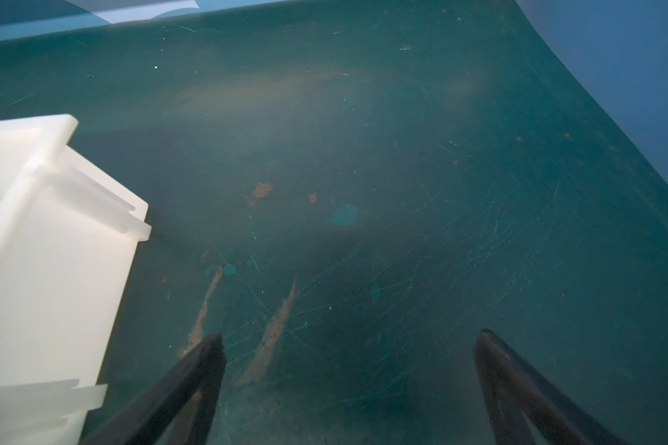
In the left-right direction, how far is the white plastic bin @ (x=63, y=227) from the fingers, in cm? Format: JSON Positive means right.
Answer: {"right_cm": -13.9}
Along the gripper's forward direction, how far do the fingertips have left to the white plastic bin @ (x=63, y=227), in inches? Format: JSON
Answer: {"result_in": 1.9}
